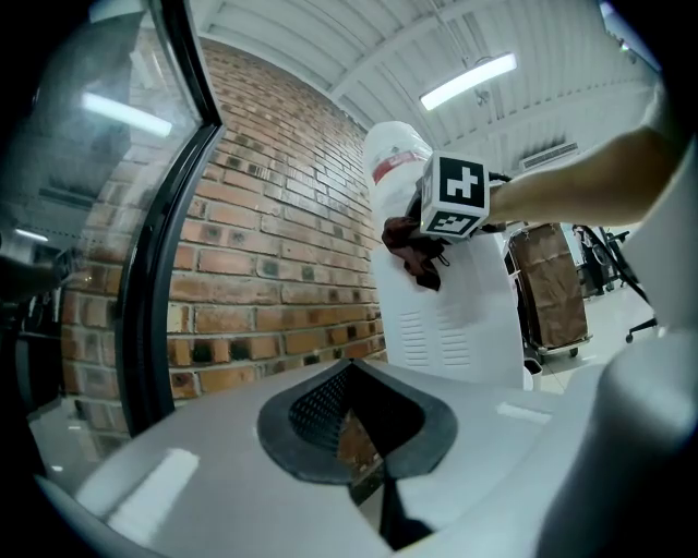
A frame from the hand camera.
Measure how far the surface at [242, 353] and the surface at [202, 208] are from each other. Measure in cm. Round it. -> 33 centimetres.
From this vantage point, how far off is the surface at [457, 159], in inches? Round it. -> 5 inches.
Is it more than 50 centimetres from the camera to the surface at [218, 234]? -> No.
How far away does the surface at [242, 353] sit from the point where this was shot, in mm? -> 280 millimetres.
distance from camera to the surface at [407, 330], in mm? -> 333 millimetres.
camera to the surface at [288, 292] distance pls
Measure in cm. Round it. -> 39 centimetres.
